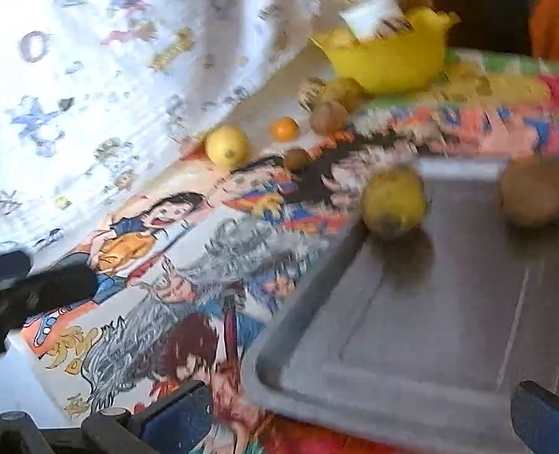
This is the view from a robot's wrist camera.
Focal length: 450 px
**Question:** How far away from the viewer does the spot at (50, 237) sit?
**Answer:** 47.5 centimeters

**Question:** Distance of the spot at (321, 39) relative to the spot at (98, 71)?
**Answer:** 35.1 centimeters

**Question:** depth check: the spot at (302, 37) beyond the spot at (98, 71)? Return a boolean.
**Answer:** true

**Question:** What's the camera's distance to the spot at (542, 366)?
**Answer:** 21.2 centimeters

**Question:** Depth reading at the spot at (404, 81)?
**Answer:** 60.4 centimeters

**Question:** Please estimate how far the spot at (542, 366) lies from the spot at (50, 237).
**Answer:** 48.3 centimeters

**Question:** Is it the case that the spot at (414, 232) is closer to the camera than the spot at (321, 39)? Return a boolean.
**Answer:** true

